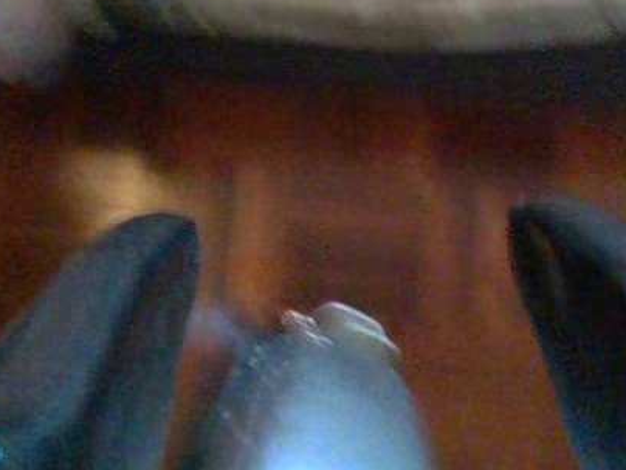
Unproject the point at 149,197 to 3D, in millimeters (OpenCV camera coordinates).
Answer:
(-150, -35, 572)

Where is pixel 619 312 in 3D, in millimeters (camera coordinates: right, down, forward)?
(34, 9, 69)

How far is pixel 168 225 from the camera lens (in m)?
0.090

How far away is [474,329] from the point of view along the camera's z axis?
1.889ft

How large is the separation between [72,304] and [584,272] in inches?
2.38

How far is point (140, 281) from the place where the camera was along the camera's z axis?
0.074m

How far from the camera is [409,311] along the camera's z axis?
0.574 m

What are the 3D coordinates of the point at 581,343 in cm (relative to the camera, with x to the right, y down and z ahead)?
(3.4, 1.4, 7.8)

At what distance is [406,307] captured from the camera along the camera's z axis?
1.883ft

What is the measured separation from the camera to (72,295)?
0.069 m

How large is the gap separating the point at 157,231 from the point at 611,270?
5.9 centimetres

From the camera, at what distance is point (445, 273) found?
0.579 m

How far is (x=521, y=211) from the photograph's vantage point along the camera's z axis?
9.6 centimetres

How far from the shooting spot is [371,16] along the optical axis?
13.06 inches

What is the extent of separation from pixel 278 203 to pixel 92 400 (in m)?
0.516

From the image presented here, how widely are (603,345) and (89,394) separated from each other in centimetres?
5.7

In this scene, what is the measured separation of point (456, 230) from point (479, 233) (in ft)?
0.074
